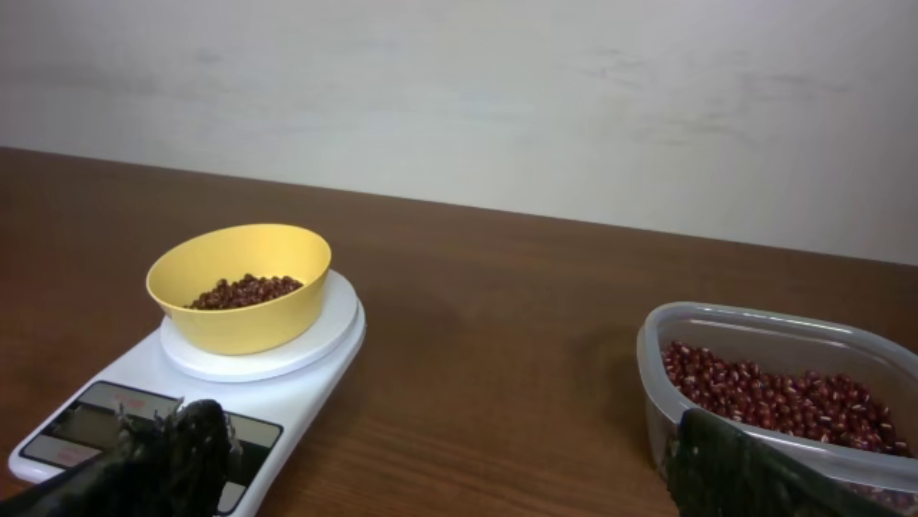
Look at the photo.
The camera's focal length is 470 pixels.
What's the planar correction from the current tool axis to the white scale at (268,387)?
left: 12.4 centimeters; down: 13.3 centimeters
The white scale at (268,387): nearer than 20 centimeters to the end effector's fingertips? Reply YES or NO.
NO
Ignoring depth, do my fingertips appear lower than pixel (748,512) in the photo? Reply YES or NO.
NO
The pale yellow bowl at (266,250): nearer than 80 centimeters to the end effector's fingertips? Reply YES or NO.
YES
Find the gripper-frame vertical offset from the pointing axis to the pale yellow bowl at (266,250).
down: 8.1 centimeters
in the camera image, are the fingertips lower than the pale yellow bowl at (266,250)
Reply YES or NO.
YES
